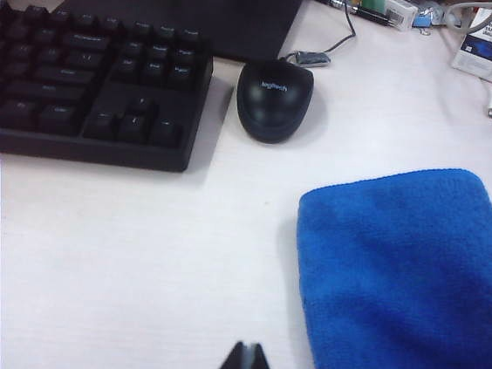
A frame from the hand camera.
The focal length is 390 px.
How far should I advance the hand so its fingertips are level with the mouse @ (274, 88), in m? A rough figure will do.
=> Something like 0.24 m.
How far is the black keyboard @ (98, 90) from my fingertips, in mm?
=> Roughly 248 mm.
